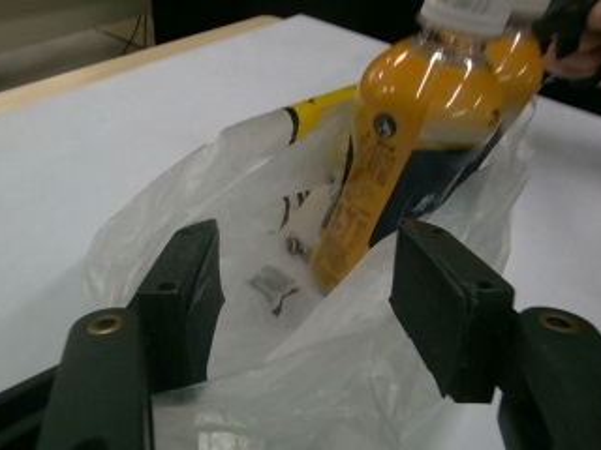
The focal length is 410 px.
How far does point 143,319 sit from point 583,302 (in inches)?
11.81

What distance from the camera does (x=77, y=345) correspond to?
61 millimetres

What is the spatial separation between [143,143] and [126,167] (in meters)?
0.034

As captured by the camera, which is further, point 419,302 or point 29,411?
point 419,302

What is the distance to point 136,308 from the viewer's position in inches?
2.77

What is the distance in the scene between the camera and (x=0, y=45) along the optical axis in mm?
1259

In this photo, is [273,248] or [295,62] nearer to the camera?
[273,248]

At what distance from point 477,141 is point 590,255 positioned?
0.218m

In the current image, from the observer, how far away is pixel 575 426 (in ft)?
0.168

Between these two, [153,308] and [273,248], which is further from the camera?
[273,248]

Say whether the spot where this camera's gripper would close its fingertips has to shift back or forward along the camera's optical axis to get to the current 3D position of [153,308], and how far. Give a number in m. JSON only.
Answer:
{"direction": "back", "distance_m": 0.043}

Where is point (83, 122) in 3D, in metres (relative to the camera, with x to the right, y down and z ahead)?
(-0.181, -0.086, 0.324)

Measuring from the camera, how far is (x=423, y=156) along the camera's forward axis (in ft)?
0.544

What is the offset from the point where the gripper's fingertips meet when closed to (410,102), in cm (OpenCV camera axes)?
(4.0, -5.3, 4.3)

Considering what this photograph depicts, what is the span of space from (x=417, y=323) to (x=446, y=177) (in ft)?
0.339

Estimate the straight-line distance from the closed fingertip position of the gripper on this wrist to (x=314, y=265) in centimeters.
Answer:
12.7

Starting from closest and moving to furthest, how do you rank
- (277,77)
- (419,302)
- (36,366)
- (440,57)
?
(419,302) < (440,57) < (36,366) < (277,77)

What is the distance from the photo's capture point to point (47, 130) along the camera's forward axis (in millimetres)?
308

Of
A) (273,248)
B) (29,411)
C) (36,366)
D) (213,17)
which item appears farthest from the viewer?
(213,17)

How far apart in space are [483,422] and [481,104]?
0.152 metres

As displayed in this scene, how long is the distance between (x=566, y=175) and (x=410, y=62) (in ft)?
1.055

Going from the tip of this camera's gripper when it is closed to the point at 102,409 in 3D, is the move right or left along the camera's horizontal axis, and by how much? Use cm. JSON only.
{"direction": "left", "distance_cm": 2.6}

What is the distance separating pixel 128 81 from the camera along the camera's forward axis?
15.23 inches

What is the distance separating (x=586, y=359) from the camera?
0.061m

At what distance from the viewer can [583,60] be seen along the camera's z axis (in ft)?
1.137

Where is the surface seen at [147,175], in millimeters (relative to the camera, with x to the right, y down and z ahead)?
(-113, -37, 292)

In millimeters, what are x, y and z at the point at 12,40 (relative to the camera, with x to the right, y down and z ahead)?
(-972, -626, 1283)
